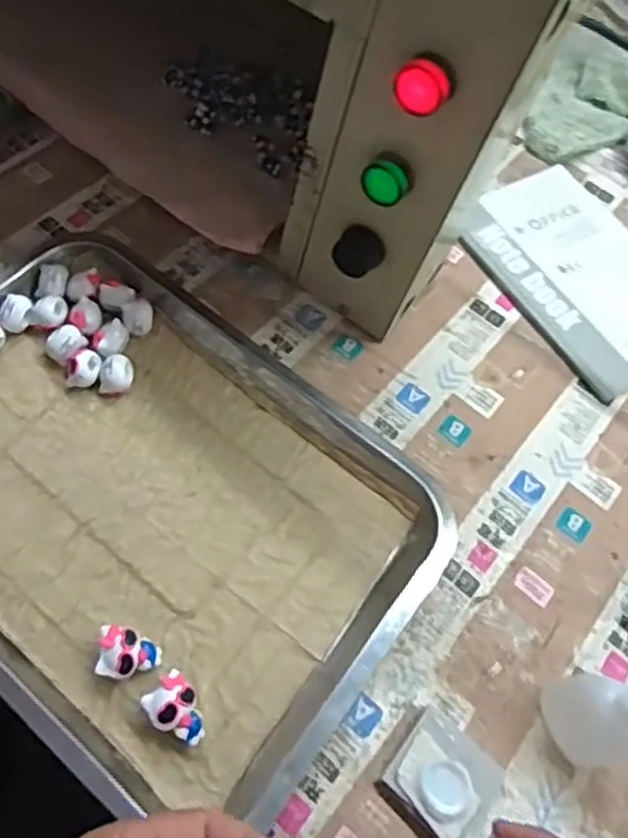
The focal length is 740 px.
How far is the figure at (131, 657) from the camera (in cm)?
40.3
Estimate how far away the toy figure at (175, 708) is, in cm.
39.0
